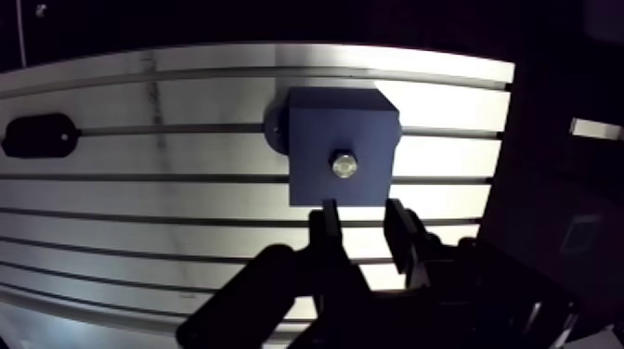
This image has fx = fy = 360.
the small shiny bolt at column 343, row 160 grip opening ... 18 millimetres
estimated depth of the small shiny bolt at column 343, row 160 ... 239 millimetres
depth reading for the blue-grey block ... 233 millimetres
